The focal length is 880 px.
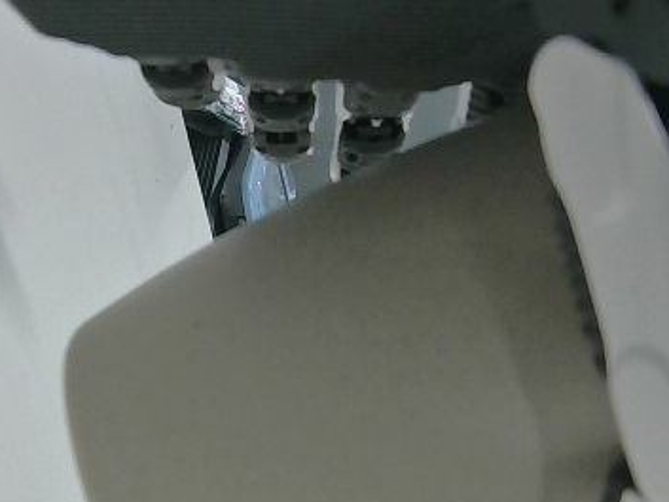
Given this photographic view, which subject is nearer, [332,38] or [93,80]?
[332,38]

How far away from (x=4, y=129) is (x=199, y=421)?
0.23m

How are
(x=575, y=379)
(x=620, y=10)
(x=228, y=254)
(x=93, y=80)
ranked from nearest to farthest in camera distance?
(x=620, y=10)
(x=575, y=379)
(x=228, y=254)
(x=93, y=80)

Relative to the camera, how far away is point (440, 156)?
4.90 inches

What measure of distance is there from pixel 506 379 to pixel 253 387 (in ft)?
0.11

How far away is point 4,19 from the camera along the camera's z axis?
0.33 m

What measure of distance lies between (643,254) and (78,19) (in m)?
0.06

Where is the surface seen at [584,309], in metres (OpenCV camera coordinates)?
(0.030, 0.007, 0.107)

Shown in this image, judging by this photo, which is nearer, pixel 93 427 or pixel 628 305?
pixel 628 305

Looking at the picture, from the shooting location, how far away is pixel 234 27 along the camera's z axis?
3.56 inches

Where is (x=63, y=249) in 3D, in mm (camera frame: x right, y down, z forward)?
(-110, -1, 349)

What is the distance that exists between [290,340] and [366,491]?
0.86 inches

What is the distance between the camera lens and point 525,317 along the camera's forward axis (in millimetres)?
108

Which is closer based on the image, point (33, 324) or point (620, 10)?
point (620, 10)

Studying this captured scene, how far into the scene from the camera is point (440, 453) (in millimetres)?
109

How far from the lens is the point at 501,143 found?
0.12 metres

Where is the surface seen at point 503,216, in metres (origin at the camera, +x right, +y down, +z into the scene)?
(0.021, -0.004, 0.114)

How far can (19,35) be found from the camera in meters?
0.34

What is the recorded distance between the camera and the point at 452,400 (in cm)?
10.8

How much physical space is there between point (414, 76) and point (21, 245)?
246 mm

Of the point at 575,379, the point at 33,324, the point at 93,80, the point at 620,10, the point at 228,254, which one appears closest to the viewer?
the point at 620,10

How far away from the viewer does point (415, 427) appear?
10.9 centimetres
